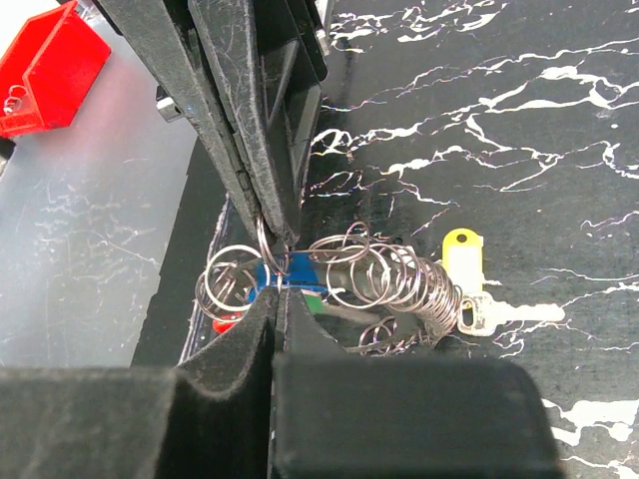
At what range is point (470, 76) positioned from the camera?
1.085 ft

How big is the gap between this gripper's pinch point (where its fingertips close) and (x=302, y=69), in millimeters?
90

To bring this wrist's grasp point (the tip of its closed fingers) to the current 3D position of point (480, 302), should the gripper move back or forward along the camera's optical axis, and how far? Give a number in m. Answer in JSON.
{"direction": "forward", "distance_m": 0.096}

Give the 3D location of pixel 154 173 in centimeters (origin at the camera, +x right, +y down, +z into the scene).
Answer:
(-17.2, -6.9, 44.3)

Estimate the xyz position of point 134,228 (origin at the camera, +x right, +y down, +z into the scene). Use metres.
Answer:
(-0.180, -0.011, 0.413)

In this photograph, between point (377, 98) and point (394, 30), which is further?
point (394, 30)

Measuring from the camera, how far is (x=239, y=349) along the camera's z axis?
0.087 metres

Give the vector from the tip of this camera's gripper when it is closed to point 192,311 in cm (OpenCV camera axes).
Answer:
(-8.5, 3.7, 18.3)

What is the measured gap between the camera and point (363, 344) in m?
0.264

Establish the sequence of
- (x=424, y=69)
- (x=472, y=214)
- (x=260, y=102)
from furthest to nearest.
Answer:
(x=424, y=69) → (x=472, y=214) → (x=260, y=102)

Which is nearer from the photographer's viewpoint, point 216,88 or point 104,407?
point 104,407

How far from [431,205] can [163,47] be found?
20.7cm

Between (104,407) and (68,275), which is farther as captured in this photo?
(68,275)

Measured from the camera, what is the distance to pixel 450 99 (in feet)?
1.077

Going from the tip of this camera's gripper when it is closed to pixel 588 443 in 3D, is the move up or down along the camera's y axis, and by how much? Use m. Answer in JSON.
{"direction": "down", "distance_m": 0.074}

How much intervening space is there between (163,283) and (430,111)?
256 millimetres

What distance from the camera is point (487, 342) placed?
0.781 ft

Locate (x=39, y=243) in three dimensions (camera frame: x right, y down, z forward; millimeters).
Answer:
(-319, 5, 476)

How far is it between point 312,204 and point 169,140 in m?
0.215

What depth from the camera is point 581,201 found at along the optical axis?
25.3cm

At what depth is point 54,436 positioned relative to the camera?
0.095ft

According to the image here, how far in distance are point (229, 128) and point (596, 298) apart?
20.5cm

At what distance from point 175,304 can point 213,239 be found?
0.203ft

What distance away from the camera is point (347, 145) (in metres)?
0.349

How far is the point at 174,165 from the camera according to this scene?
0.433 meters

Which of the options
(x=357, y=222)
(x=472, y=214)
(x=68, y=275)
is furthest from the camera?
(x=68, y=275)

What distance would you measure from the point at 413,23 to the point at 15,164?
1.876ft
